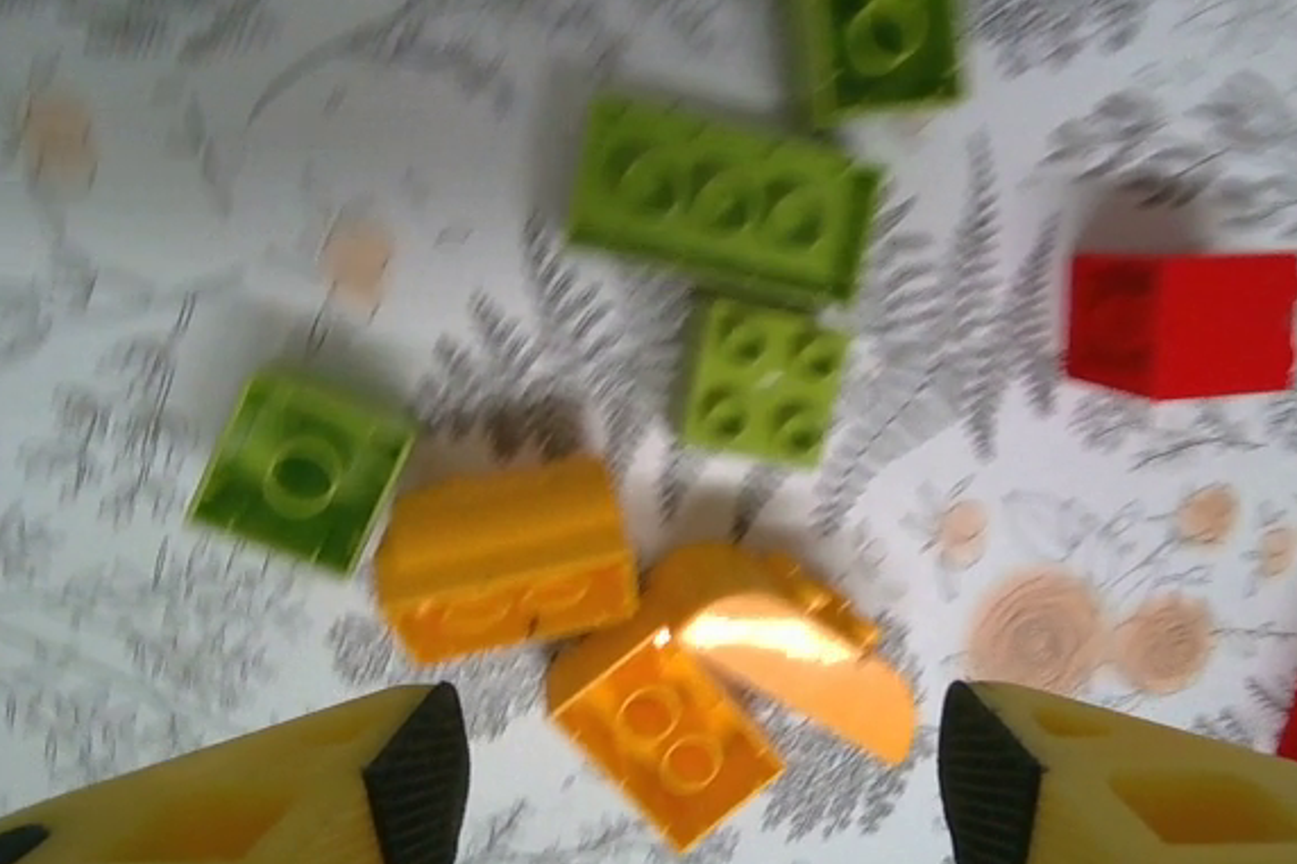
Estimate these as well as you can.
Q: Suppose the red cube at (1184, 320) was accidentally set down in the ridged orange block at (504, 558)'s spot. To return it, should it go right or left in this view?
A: right
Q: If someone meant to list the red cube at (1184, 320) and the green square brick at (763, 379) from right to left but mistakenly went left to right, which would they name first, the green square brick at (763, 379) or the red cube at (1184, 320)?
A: the green square brick
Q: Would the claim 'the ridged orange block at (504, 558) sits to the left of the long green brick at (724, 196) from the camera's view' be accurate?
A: yes
